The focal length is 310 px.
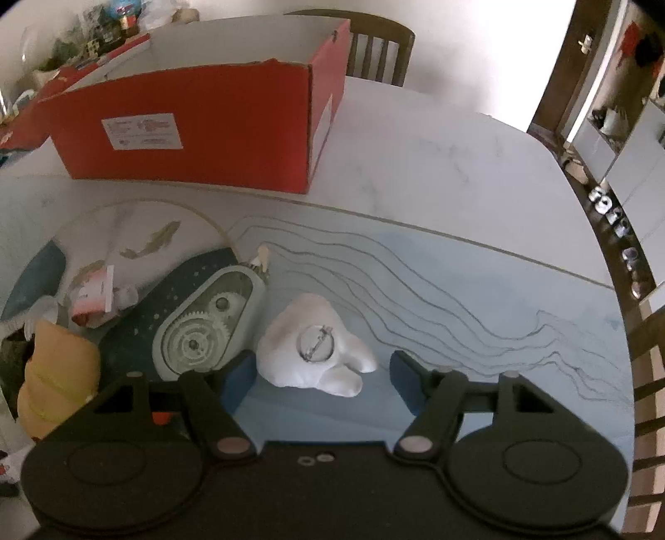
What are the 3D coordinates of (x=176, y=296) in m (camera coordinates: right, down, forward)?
(-0.096, 0.008, 0.182)

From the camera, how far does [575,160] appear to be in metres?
1.67

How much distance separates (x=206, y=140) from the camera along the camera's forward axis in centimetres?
19.7

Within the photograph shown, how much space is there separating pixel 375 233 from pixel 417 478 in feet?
0.61

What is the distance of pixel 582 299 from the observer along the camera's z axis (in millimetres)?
200

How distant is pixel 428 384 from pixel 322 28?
0.37 metres

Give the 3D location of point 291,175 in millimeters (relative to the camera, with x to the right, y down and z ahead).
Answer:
(-25, -80, 220)

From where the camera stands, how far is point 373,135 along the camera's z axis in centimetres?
29.2

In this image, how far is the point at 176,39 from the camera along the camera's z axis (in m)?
0.28

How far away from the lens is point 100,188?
238mm

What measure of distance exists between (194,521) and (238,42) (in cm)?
42.9

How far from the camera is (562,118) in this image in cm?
189.2

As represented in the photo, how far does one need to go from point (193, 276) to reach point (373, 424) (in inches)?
5.64

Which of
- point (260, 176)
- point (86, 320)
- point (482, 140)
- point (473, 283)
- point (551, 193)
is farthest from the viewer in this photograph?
point (482, 140)

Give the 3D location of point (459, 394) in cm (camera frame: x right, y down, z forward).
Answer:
(3.7, 3.1, 7.6)

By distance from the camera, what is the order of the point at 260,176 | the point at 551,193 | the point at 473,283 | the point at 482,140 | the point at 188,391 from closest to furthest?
the point at 188,391
the point at 473,283
the point at 260,176
the point at 551,193
the point at 482,140

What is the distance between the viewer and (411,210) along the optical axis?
234 millimetres

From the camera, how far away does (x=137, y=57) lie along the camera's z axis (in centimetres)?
26.7

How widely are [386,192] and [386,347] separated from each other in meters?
0.13

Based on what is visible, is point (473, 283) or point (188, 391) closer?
point (188, 391)

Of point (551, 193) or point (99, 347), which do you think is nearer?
point (99, 347)

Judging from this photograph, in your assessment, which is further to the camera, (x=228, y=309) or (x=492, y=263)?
(x=492, y=263)

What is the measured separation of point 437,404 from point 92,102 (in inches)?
11.54
